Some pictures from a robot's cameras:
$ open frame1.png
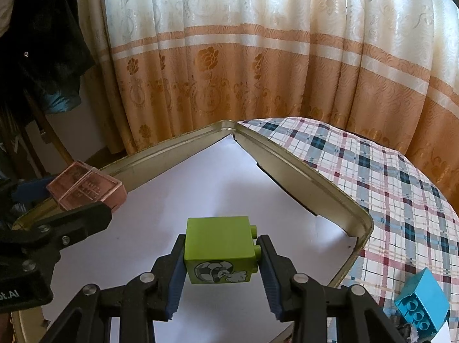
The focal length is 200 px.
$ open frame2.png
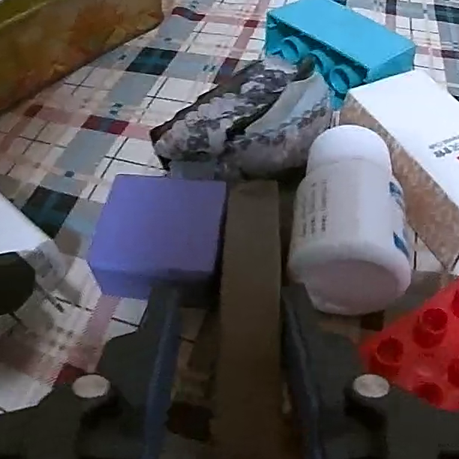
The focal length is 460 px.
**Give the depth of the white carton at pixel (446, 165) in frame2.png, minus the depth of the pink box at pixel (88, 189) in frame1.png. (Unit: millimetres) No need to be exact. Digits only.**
27

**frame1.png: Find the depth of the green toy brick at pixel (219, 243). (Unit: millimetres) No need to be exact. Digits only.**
105

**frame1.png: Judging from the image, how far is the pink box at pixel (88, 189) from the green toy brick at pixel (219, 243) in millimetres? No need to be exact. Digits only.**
97

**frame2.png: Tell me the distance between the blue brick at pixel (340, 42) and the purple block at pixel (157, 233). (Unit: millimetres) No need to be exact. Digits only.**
116

